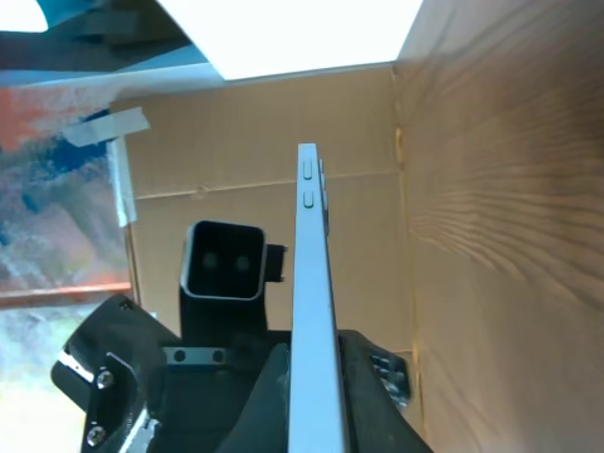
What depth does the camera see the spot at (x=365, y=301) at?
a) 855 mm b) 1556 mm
a
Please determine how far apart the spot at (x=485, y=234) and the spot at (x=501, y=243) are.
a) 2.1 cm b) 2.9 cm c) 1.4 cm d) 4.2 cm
d
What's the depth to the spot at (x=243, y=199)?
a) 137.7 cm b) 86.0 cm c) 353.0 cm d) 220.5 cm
b
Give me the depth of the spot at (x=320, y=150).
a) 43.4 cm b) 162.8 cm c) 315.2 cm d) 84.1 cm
d
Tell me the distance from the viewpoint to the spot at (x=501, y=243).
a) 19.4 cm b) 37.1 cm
b
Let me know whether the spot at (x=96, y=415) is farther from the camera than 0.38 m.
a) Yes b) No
b
